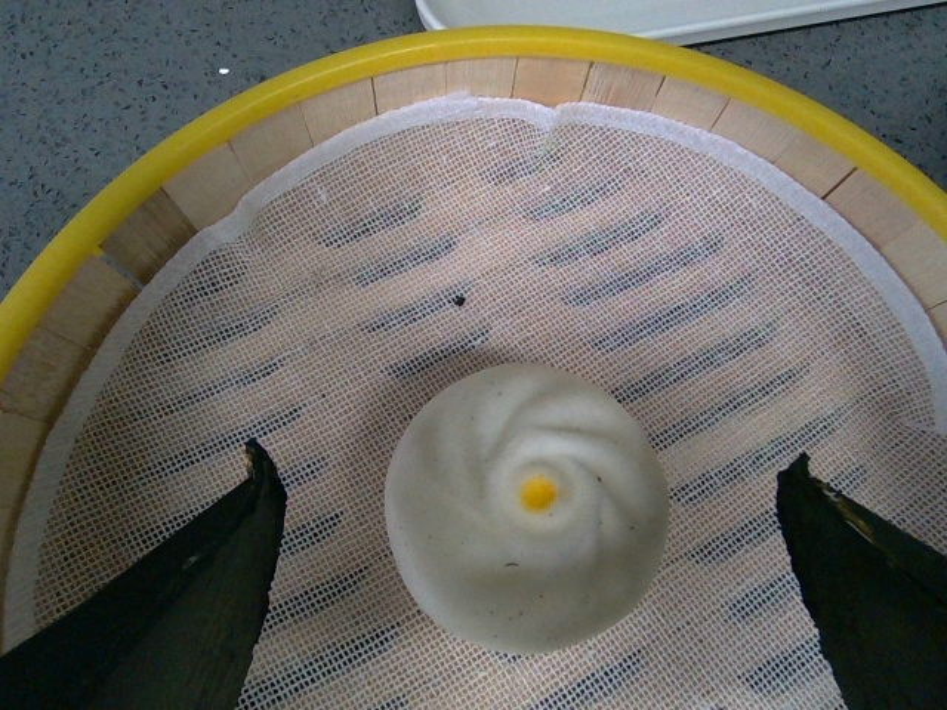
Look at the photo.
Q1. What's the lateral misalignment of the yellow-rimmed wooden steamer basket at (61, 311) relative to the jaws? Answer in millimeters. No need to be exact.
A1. 87 mm left

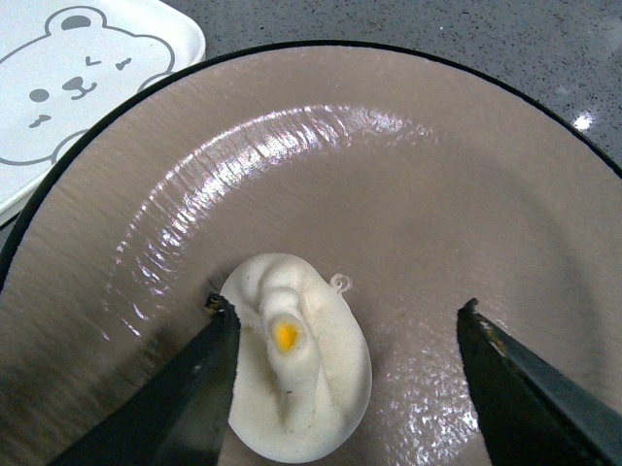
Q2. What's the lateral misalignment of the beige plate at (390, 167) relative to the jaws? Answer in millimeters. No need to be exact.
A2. 25 mm right

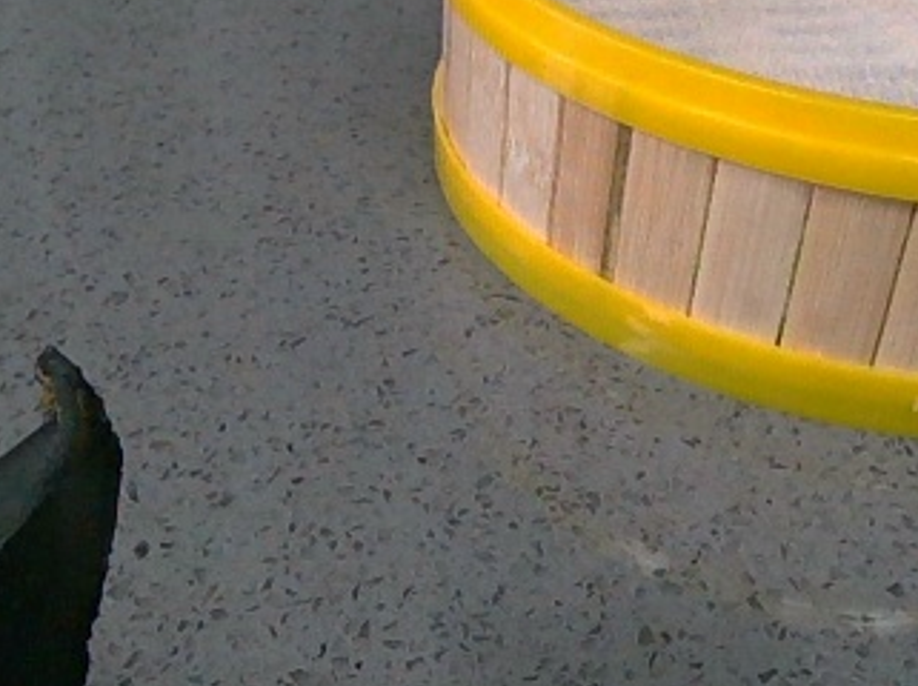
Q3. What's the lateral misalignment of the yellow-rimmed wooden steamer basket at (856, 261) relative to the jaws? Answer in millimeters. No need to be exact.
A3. 57 mm right

